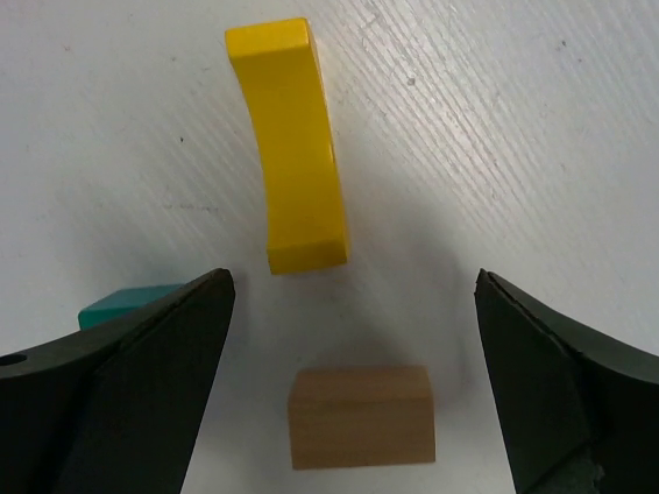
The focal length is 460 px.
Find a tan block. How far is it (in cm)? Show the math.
Location: (355, 416)
Endpoints: (289, 420), (434, 413)
Span in pixels = √((434 − 289)² + (420 − 413)²) = 145 px
Real span ≈ 4.8 cm
Depth = focal length × real span / span in pixels = 460 × 4.8 / 145 = 15.2 cm
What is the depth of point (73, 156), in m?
0.16
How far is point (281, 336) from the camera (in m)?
0.17
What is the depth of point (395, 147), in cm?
16.2
